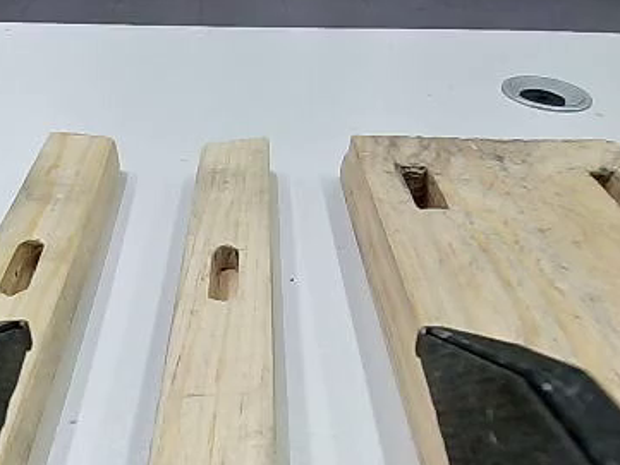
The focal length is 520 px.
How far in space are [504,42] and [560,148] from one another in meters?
0.237

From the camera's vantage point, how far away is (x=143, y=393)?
165mm

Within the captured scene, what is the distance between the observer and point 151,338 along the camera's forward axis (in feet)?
0.605

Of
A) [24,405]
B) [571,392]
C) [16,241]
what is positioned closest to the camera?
[571,392]

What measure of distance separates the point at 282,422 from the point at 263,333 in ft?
0.099

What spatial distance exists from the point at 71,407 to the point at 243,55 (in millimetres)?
327

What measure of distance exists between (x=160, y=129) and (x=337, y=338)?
0.613ft

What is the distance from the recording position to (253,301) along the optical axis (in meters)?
0.176

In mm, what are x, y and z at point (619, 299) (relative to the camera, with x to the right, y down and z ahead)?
(106, 25, 196)

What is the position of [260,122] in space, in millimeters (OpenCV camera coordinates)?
(-32, -68, 338)

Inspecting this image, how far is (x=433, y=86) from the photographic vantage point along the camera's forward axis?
407mm

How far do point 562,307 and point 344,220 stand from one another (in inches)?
4.16

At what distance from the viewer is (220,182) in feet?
0.781

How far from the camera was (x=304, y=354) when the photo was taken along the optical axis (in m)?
0.189

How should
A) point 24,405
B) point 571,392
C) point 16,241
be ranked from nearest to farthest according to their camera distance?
point 571,392 → point 24,405 → point 16,241

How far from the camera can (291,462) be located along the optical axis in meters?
0.153

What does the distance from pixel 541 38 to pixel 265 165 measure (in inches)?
14.14

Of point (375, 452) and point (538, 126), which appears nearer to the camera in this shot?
point (375, 452)

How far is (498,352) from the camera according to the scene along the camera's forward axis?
0.078m

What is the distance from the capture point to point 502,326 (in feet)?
0.581

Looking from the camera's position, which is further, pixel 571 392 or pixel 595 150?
pixel 595 150

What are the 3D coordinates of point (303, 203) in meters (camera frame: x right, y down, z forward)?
(-0.004, -0.014, 0.271)

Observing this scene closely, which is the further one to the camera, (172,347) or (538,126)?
(538,126)
